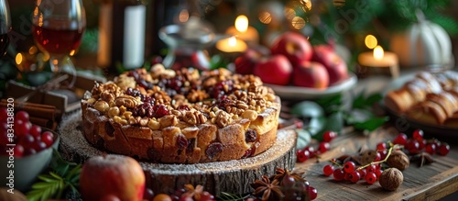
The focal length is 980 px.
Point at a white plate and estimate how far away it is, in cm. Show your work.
Position in the image: (313, 91)
Edges: (275, 93), (355, 83)
Apparent size = √((355 - 275)² + (93 - 83)²) = 81 px
Physical size ≈ 13.5 cm
Depth = focal length × physical size / apparent size = 980 × 13.5 / 81 = 163.3 cm
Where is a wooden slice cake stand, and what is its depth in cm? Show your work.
Position in the image: (190, 172)
Edges: (60, 150), (289, 170)
Apparent size = √((289 - 60)² + (170 - 150)²) = 230 px
Physical size ≈ 29.2 cm
Depth = focal length × physical size / apparent size = 980 × 29.2 / 230 = 124.4 cm
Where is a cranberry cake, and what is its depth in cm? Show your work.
Position in the image: (180, 116)
Edges: (81, 112), (278, 116)
Apparent size = √((278 - 81)² + (116 - 112)²) = 197 px
Physical size ≈ 25.2 cm
Depth = focal length × physical size / apparent size = 980 × 25.2 / 197 = 125.4 cm
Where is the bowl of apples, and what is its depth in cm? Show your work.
Position in the image: (298, 67)
Edges: (236, 58), (356, 77)
Apparent size = √((356 - 236)² + (77 - 58)²) = 121 px
Physical size ≈ 20.7 cm
Depth = focal length × physical size / apparent size = 980 × 20.7 / 121 = 167.7 cm
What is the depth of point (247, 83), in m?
1.40
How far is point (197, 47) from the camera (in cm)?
166.4
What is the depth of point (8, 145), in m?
1.16
